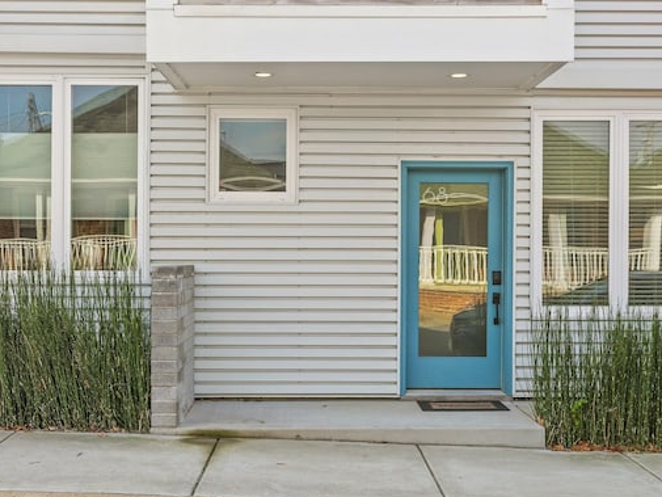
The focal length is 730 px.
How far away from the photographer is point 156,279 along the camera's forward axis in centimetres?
603

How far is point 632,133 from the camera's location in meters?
7.18

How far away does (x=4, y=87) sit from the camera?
700 cm

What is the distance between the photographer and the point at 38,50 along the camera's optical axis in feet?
22.6

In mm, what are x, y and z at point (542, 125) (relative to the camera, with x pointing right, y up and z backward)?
(2048, 1196, -7118)

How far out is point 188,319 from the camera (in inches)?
260

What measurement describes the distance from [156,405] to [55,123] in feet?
9.50

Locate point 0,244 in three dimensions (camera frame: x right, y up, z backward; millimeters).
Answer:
(-3148, 38, -6992)

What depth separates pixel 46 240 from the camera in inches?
276

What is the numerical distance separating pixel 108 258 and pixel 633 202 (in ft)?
16.8

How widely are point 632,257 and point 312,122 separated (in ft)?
11.1

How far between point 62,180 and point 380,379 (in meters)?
3.58

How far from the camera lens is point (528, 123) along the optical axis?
7075mm

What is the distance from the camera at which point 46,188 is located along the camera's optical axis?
23.0 feet

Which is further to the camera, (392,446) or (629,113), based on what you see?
(629,113)

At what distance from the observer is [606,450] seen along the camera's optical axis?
6.16 m

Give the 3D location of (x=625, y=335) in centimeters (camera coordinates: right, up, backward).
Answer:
(249, -73, -622)

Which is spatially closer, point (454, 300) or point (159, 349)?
point (159, 349)

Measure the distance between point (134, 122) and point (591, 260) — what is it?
463cm

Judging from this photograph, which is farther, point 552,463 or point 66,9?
point 66,9

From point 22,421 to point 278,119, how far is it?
11.5ft
